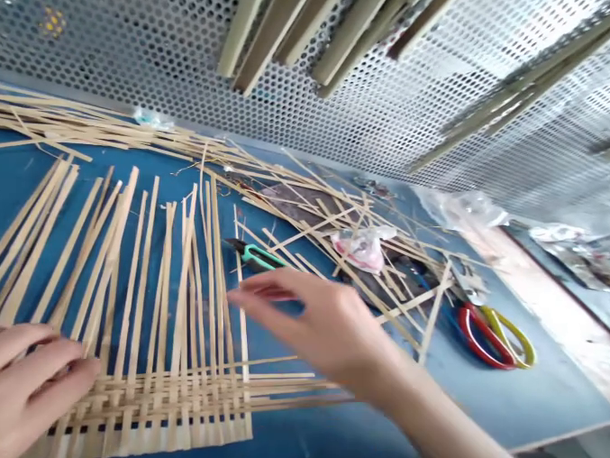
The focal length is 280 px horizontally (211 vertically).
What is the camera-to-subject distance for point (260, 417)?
18.8cm

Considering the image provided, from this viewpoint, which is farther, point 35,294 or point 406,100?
point 406,100

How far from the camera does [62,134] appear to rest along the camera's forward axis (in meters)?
0.290

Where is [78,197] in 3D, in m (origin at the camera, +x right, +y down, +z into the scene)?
(-0.224, -0.048, 0.245)

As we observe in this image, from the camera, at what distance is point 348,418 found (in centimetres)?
23.1

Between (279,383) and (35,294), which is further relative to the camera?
(279,383)

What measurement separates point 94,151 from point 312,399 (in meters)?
0.415

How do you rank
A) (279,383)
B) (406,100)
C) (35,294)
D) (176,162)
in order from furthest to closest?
(406,100), (176,162), (279,383), (35,294)

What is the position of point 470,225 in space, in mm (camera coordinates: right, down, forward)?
(362, -1, 817)

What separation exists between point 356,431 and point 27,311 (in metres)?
0.289

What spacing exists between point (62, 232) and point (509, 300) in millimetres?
721

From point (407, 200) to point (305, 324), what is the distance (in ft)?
2.035

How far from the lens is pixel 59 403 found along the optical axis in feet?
0.292

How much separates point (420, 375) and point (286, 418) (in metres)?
0.112

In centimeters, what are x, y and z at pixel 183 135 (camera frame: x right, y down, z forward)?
(-18.7, -19.2, 43.8)

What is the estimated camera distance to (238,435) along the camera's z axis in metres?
0.169

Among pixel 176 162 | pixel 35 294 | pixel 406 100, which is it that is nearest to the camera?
pixel 35 294

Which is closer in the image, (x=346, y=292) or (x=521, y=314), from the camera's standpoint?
(x=346, y=292)

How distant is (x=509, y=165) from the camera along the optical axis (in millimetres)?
873

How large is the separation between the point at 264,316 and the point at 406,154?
0.608m

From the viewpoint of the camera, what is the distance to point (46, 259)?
177 mm

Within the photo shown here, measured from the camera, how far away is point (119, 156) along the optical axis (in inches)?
12.84

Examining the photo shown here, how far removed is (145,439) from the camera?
0.438 feet
